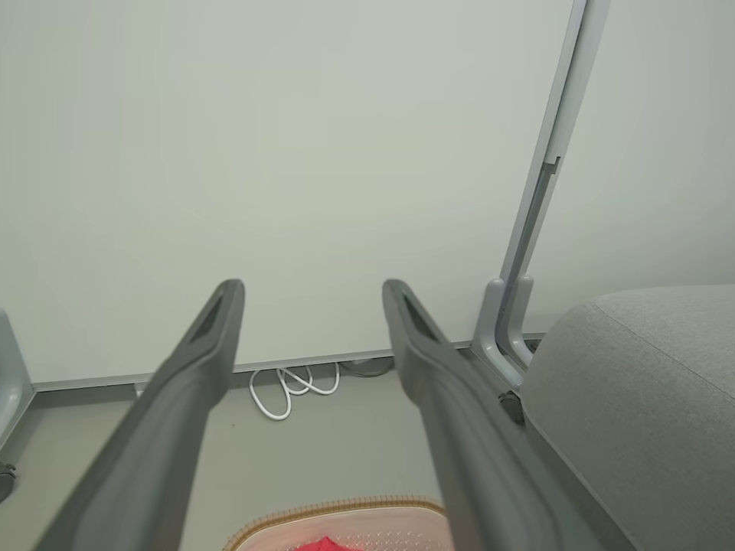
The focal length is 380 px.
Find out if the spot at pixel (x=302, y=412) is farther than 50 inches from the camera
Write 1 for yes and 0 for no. 0
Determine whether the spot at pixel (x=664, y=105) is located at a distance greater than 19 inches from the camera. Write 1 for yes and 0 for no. 1
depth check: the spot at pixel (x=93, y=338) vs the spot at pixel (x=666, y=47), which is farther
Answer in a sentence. In terms of distance to the camera, between the spot at pixel (x=93, y=338) and the spot at pixel (x=666, y=47) the larger belongs to the spot at pixel (x=666, y=47).
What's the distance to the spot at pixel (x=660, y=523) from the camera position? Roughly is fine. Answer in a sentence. The camera is separated from the spot at pixel (x=660, y=523) by 17 inches.
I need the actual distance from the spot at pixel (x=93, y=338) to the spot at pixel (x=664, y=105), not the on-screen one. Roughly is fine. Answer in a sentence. The Euclidean distance from the spot at pixel (x=93, y=338) to the spot at pixel (x=664, y=105) measures 46 inches.
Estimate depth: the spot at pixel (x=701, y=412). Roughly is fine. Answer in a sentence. The z-distance from the camera to the spot at pixel (x=701, y=412) is 17 inches.
